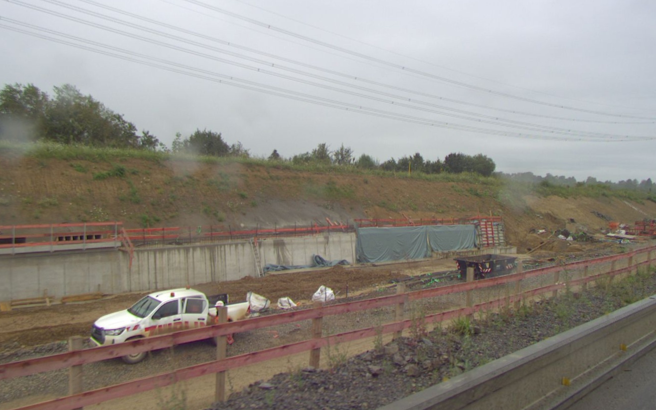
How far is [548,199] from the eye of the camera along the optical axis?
79.7 meters

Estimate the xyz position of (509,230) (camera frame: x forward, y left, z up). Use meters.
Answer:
(62.89, -22.28, -2.97)

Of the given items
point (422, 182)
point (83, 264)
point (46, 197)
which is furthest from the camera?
point (422, 182)

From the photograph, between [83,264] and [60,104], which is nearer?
[83,264]

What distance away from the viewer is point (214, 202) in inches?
1505

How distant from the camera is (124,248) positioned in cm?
2899

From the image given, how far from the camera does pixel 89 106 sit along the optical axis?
5035cm

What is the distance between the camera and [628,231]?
76.5 meters

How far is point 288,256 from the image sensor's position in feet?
122

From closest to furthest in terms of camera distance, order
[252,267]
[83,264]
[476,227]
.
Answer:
[83,264], [252,267], [476,227]

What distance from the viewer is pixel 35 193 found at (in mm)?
30559

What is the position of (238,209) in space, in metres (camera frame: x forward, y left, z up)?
(38.96, 7.03, -0.32)

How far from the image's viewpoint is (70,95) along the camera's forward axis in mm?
52321

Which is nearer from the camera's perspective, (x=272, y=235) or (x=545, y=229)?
(x=272, y=235)

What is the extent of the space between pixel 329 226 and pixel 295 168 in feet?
33.4

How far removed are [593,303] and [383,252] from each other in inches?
1440

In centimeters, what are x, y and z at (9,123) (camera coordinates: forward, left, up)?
(4814, 3196, 786)

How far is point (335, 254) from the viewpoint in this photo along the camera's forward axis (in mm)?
40411

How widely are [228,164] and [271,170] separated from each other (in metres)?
4.26

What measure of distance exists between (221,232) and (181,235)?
9.78 ft

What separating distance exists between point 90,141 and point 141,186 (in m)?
13.2

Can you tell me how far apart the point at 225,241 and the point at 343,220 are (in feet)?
44.7

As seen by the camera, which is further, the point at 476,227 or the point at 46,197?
the point at 476,227
